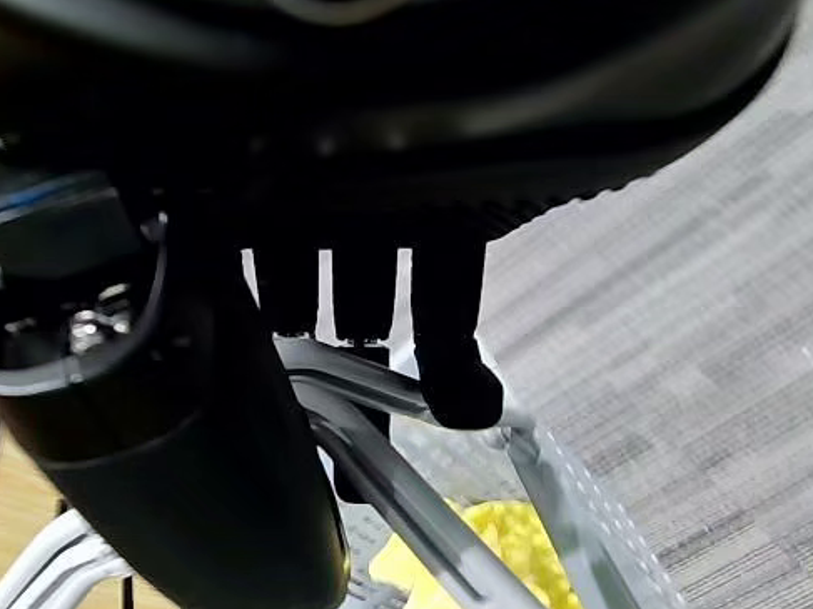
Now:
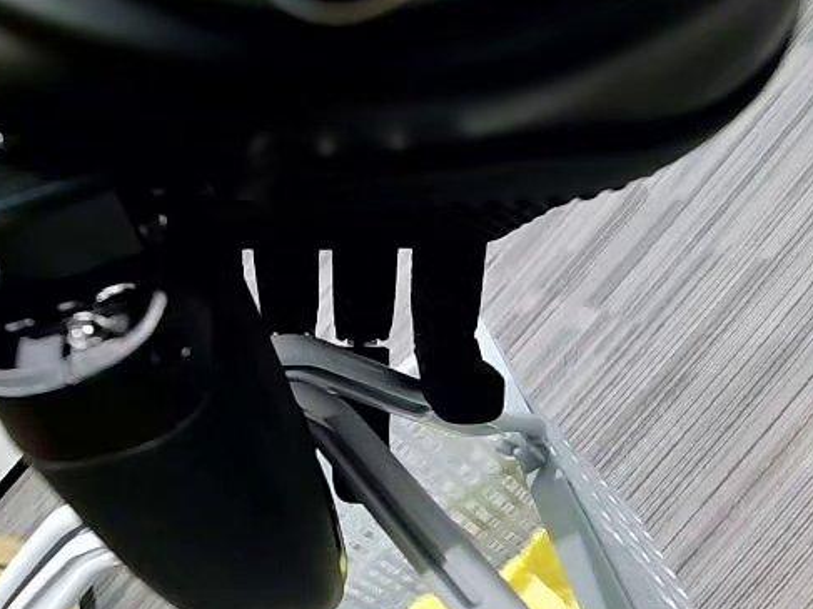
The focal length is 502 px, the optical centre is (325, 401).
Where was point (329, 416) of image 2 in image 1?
moved
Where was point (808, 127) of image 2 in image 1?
out of view
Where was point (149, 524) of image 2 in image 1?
on the gripper
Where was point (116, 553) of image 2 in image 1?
on the gripper
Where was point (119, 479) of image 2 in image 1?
on the gripper
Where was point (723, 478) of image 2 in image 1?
out of view
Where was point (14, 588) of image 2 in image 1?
moved
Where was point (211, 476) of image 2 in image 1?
on the gripper
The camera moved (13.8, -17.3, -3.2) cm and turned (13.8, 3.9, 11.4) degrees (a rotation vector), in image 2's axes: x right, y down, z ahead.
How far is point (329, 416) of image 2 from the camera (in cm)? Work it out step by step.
Same point in image 1: it moved, so can't triangulate
Estimated depth ~ 10.4 cm
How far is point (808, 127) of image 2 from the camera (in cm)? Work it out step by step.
Same point in image 1: out of view, so can't triangulate
Estimated depth ~ 71.4 cm
